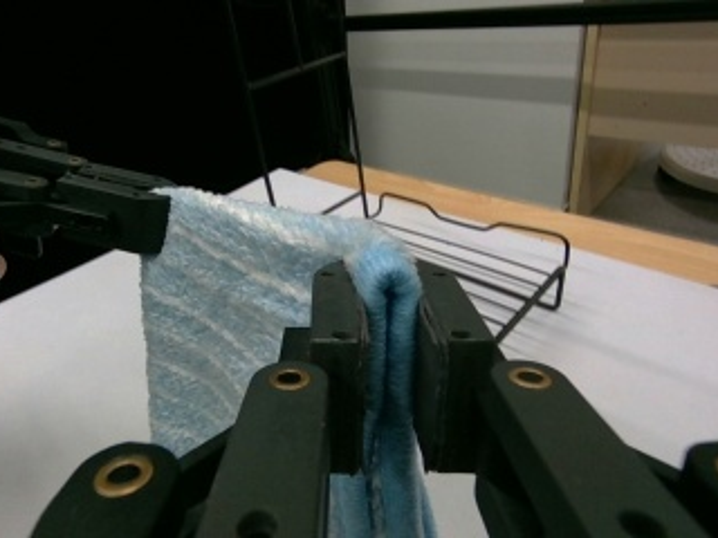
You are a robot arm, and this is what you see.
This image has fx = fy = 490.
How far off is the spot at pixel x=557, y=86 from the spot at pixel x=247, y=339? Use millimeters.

1486 mm

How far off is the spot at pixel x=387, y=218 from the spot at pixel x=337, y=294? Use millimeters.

472 mm

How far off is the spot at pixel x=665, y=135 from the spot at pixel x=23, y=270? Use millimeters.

1802 mm

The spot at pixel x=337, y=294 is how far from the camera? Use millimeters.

91 mm

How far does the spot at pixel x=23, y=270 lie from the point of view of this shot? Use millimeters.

1337 mm

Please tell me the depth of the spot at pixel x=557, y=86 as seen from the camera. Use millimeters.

1407 mm

